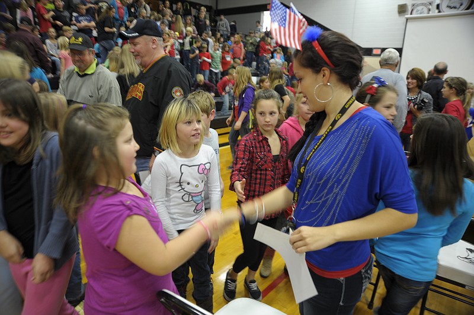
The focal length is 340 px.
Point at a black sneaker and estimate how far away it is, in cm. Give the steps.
Location: (230, 288)
Opposite edges: (229, 301), (230, 269)
Size in pixels = √((230 − 229)² + (301 − 269)²) = 32 px
Physical size ≈ 19.3 cm
Depth = focal length × physical size / size in pixels = 340 × 19.3 / 32 = 205.1 cm
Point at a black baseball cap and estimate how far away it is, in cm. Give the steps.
Location: (141, 29)
Opposite edges: (120, 32), (159, 27)
Size in pixels = √((159 − 120)² + (32 − 27)²) = 39 px
Physical size ≈ 24.0 cm
Depth = focal length × physical size / size in pixels = 340 × 24.0 / 39 = 209.2 cm
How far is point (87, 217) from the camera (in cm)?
105.9
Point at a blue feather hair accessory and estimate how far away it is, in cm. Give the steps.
Location: (313, 40)
Opposite edges: (308, 27), (332, 67)
Size in pixels = √((332 − 308)² + (67 − 27)²) = 47 px
Physical size ≈ 15.7 cm
Depth = focal length × physical size / size in pixels = 340 × 15.7 / 47 = 113.6 cm
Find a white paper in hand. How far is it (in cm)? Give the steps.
Location: (290, 261)
Opposite edges: (260, 223), (312, 296)
Size in pixels = √((312 − 260)² + (296 − 223)²) = 90 px
Physical size ≈ 30.7 cm
Depth = focal length × physical size / size in pixels = 340 × 30.7 / 90 = 116.0 cm
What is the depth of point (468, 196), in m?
1.41
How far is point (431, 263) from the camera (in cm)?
143.8
